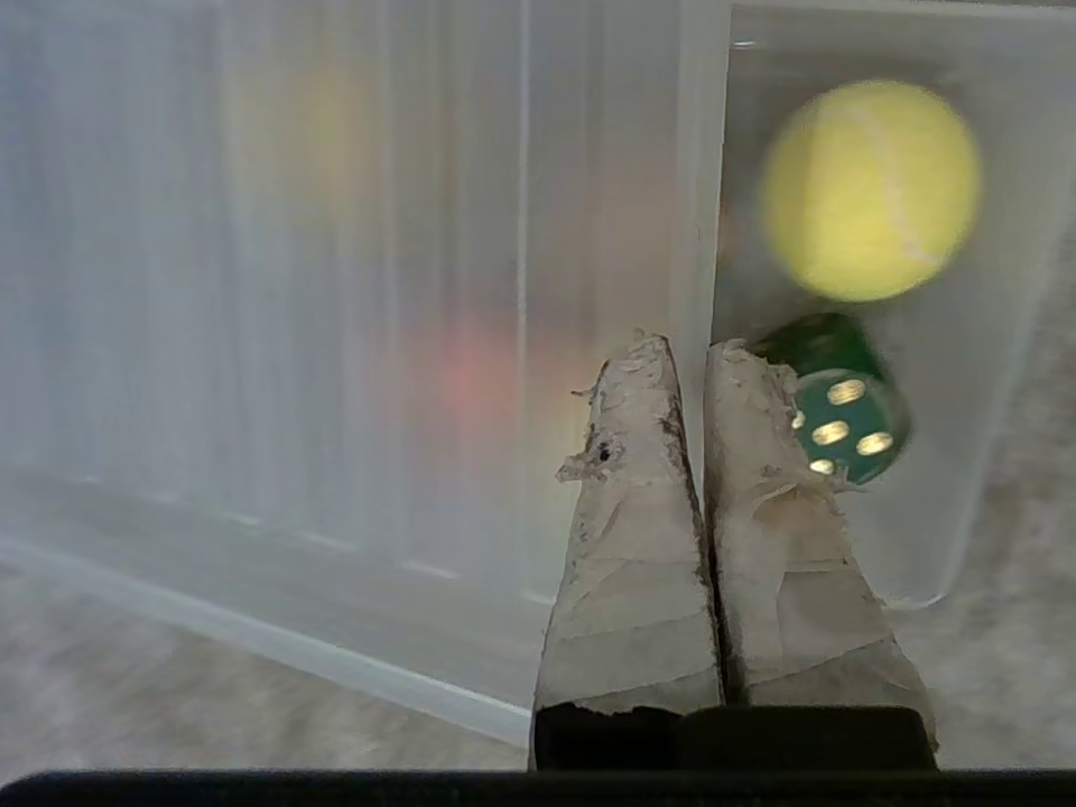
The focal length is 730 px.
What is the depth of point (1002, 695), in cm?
35.4
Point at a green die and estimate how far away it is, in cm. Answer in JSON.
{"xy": [842, 414], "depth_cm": 24.7}
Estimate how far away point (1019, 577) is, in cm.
32.9
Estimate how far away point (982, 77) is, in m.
0.253
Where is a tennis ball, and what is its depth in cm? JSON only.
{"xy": [870, 188], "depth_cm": 21.6}
